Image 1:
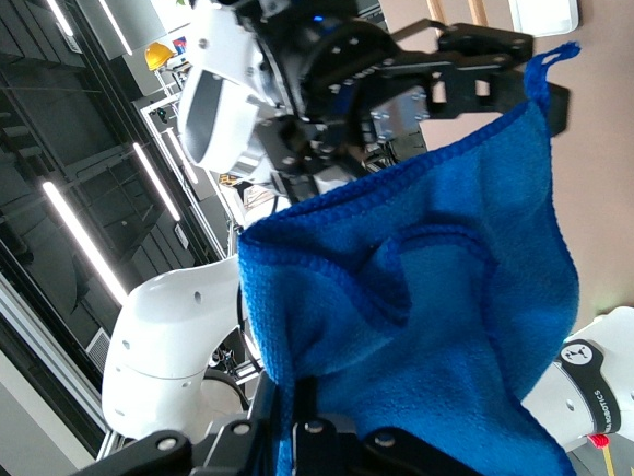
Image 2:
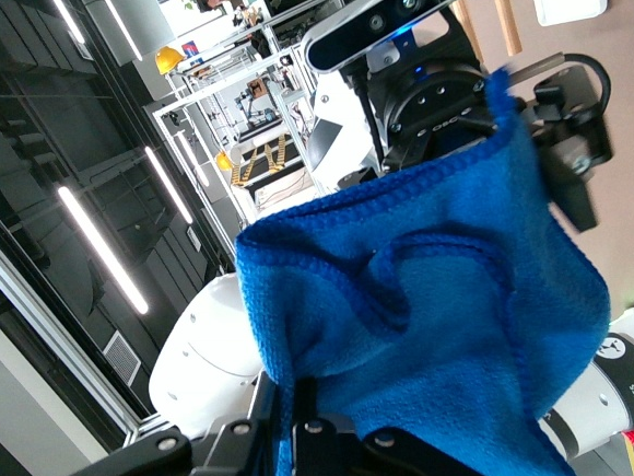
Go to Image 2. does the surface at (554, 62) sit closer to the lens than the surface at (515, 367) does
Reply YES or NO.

NO

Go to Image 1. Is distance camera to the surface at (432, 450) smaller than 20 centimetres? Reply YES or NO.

YES

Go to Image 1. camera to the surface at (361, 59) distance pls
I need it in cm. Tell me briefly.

Roughly 23.1 centimetres.

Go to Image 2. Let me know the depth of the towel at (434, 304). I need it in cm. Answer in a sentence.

It's 15.8 centimetres away.

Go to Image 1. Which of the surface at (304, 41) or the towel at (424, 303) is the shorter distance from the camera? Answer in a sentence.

It's the towel at (424, 303).

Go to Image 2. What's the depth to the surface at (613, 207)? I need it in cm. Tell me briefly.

60.3 centimetres or so.

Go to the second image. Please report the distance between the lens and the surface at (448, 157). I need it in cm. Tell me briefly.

About 14.7 centimetres from the camera.

